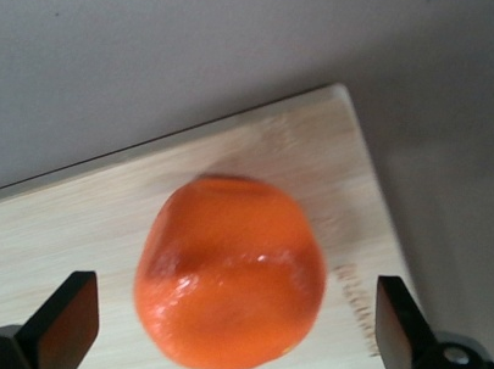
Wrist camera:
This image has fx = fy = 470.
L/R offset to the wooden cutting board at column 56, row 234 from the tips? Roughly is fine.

left 9 centimeters

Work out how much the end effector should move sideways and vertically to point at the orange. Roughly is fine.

left 0 centimeters, up 1 centimeter

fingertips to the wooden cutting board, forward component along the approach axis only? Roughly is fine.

7 centimeters

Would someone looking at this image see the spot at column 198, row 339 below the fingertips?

yes

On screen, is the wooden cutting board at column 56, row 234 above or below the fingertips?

above

